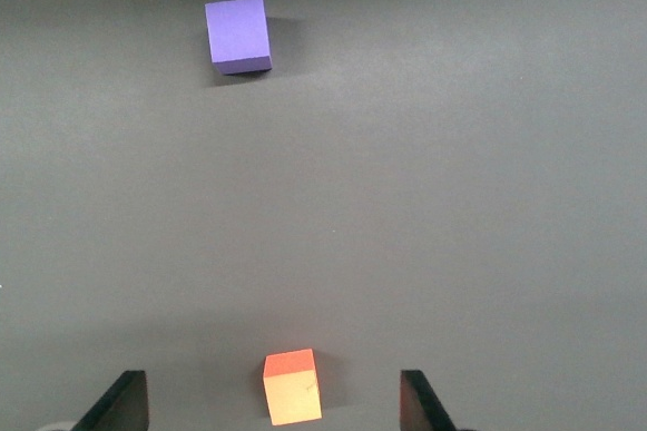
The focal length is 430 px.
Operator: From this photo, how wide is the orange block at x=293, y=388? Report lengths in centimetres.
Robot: about 6.4 centimetres
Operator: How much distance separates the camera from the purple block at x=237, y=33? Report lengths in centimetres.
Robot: about 45.2 centimetres
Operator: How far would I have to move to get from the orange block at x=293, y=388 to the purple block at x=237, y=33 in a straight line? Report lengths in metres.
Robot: about 0.400 metres
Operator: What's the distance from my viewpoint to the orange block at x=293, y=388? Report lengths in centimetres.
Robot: about 50.6 centimetres
